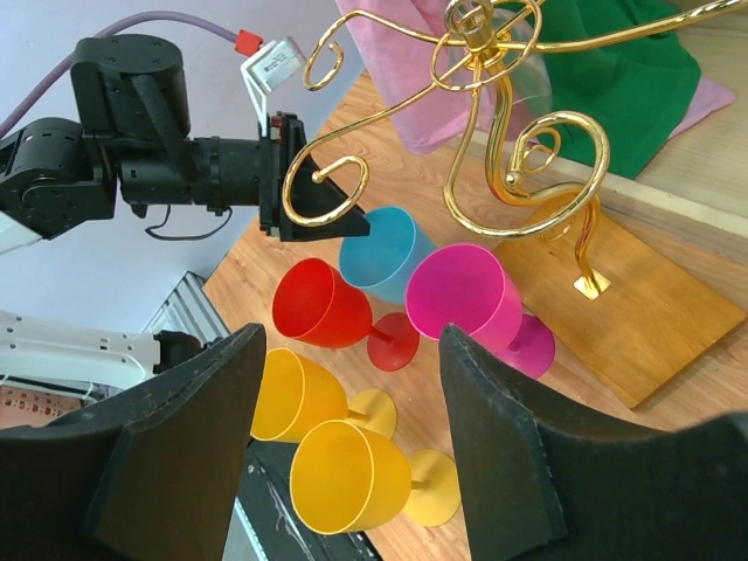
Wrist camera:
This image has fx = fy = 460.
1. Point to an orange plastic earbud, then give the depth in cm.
Can't see any orange plastic earbud
2. Find a rack. Give the pixel, then the depth in cm.
<500, 115>, 25.6 centimetres
